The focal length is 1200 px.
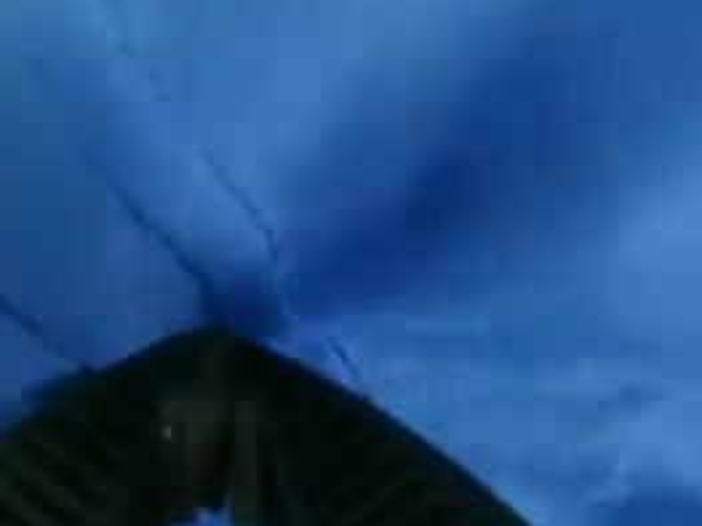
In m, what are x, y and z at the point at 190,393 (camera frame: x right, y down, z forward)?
(-0.016, 0.013, 0.119)

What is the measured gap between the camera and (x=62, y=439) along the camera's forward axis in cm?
11.0

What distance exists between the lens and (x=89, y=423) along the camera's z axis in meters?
0.112

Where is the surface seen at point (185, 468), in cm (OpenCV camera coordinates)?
(-1.6, 2.0, 12.0)

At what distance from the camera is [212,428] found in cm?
12.0

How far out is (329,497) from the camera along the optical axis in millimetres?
105

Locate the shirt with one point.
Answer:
(625, 81)

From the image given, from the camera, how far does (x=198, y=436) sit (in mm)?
120

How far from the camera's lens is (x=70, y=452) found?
108 mm

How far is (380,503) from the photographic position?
0.105 m

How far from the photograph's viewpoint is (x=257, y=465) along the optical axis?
0.387 feet
